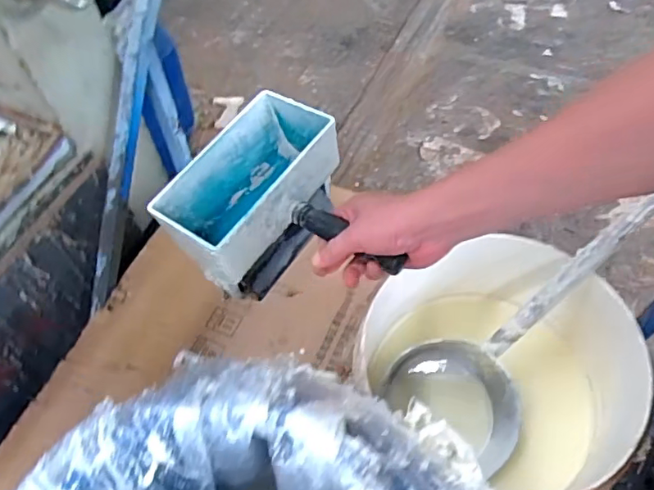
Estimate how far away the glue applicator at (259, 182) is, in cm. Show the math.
Endpoints: (193, 259), (334, 119)
True size: about 20.9 cm
Apparent size = sqrt((334 - 193)^2 + (259 - 119)^2) = 199 px
Focal length: about 550 px
Distance from the camera = focal length * true size / apparent size = 550 * 20.9 / 199 = 57.8 cm
